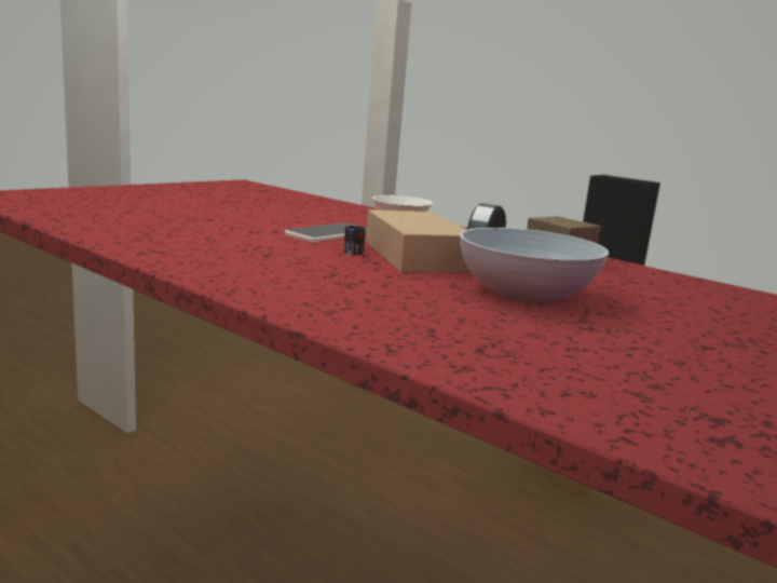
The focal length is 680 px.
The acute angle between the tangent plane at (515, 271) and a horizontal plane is 70 deg.
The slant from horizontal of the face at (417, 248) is 90 deg.
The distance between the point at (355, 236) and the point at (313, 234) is 11.1 cm.
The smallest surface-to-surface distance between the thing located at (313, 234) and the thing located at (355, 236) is 6.3 cm.
